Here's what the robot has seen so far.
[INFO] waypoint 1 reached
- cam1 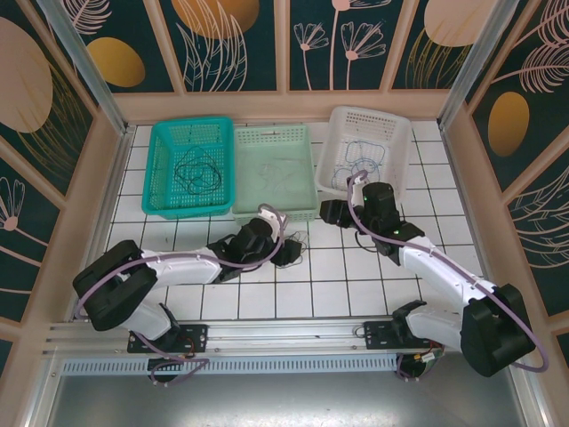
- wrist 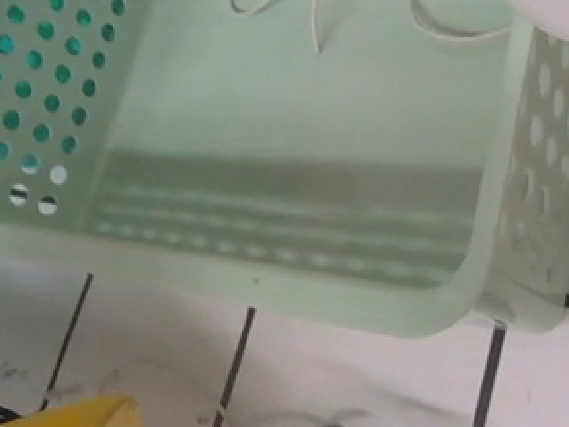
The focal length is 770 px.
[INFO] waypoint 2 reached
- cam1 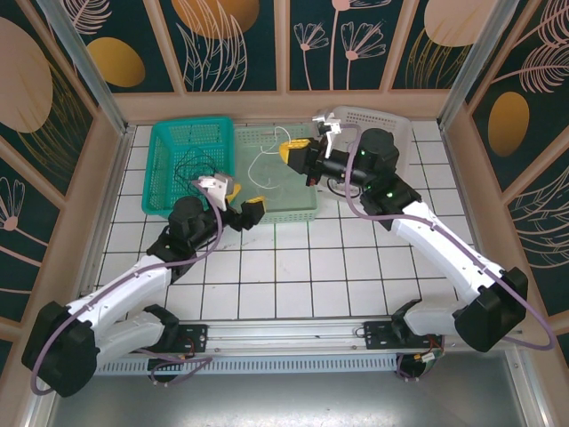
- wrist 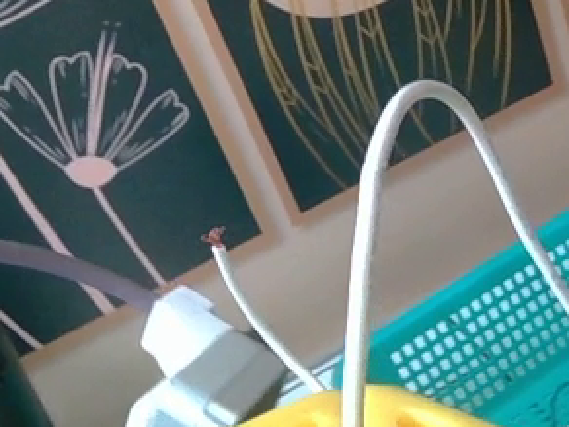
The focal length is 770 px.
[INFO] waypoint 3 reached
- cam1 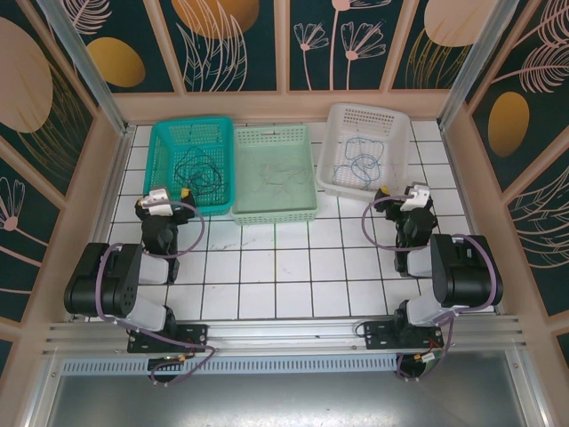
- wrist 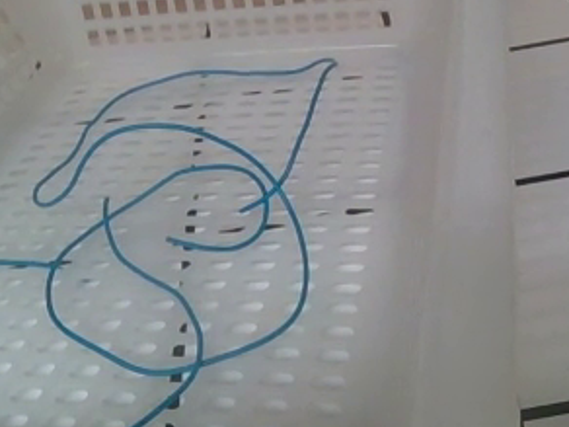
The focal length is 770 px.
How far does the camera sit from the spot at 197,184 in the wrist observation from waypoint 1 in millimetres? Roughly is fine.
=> Approx. 338 millimetres.
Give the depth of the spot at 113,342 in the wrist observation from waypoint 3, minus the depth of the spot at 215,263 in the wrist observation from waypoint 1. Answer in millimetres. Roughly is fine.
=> 58 millimetres.
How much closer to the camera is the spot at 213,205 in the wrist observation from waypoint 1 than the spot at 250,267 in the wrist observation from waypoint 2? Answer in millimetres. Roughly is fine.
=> 453 millimetres.
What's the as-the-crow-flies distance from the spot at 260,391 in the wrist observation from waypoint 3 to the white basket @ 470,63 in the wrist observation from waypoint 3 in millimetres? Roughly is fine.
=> Approx. 123 millimetres.
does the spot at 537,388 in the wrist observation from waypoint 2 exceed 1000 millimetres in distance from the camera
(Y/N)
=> N.
